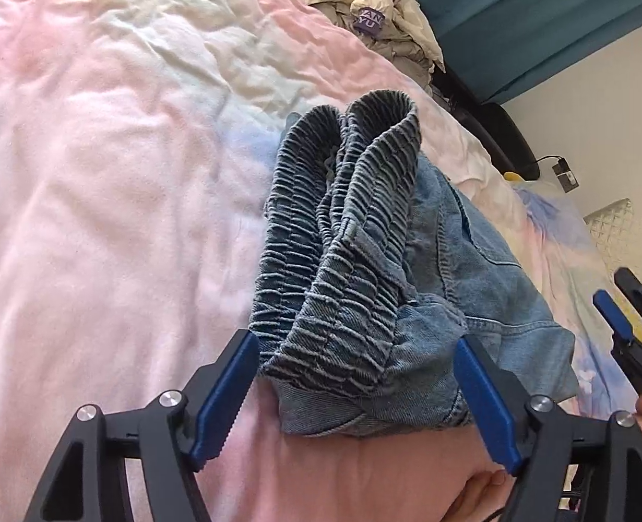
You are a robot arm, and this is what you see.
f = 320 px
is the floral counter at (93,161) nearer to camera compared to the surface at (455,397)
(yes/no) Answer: I don't see any floral counter in this image.
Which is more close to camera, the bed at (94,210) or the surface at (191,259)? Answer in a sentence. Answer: It's the bed at (94,210).
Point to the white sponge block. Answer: I'd need a view that shows the white sponge block, and this one doesn't.
